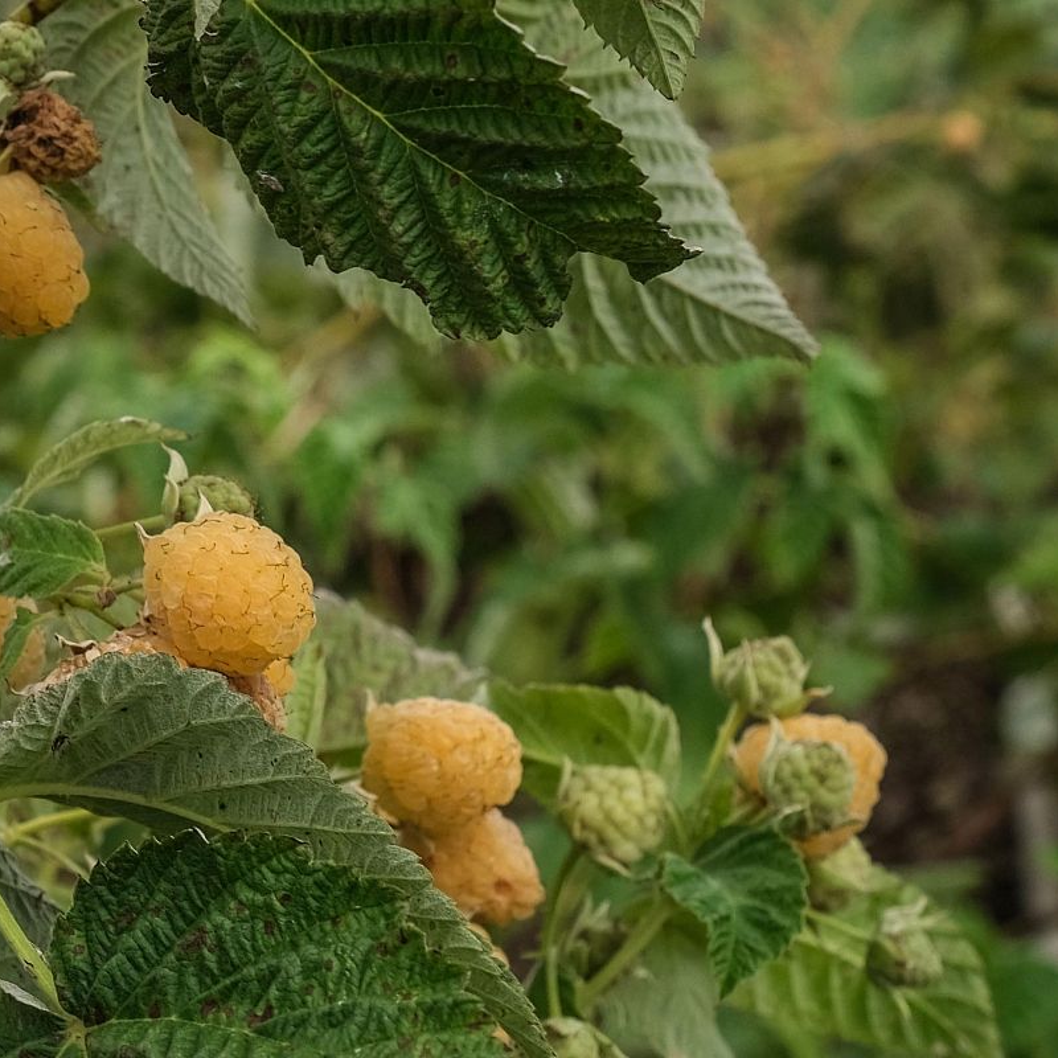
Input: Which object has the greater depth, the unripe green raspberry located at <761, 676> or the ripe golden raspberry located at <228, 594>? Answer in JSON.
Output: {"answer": "unripe green raspberry"}
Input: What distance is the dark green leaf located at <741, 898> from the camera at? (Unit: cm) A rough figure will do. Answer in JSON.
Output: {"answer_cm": 31}
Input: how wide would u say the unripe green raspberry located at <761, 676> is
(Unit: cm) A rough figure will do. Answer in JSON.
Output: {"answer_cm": 1}
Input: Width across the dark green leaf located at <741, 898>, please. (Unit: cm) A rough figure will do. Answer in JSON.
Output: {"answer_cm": 2}
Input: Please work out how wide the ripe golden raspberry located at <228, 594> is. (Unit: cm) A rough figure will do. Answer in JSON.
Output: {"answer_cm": 2}
